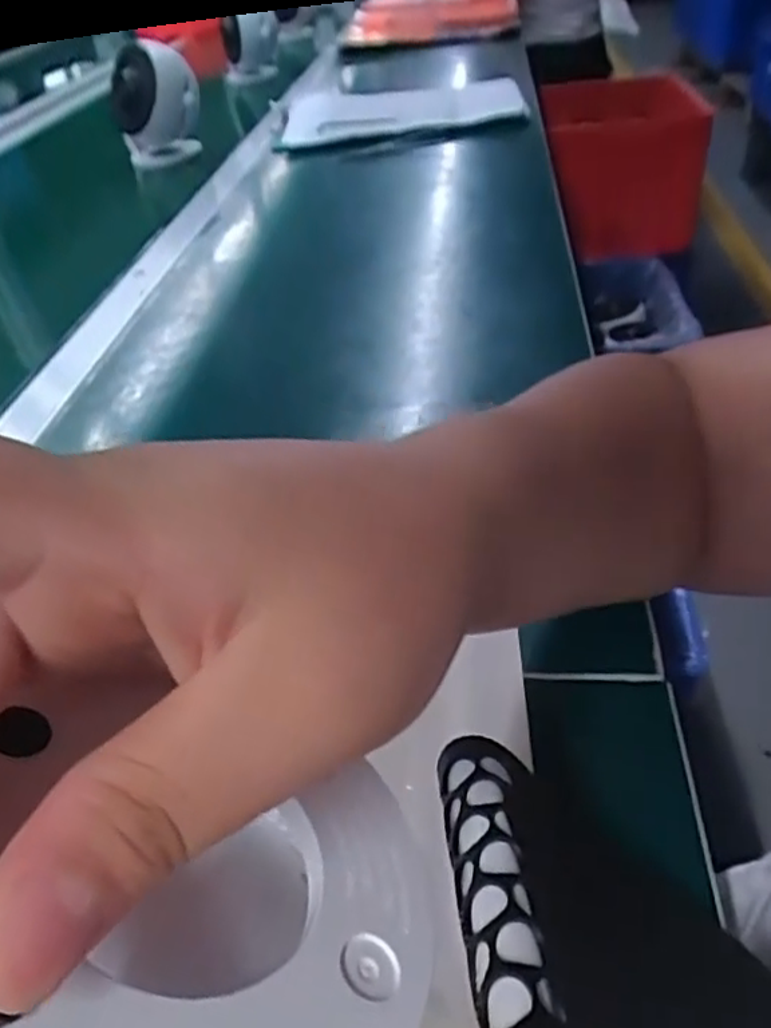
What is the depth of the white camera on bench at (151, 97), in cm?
93.8
